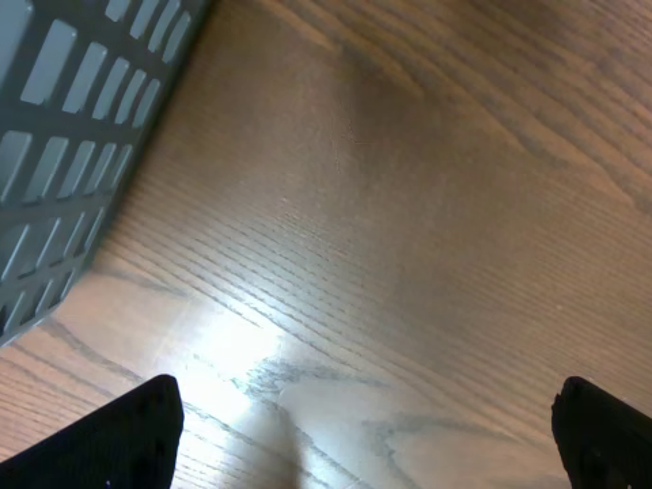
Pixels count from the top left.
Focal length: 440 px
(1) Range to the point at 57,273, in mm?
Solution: 229 millimetres
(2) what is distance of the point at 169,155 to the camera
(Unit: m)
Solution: 0.287 metres
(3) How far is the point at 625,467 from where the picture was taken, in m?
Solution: 0.065 metres
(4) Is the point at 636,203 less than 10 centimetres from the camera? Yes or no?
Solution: No
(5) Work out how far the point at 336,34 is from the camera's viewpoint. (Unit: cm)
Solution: 27.4 centimetres
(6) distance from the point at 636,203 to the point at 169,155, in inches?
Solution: 12.2 inches
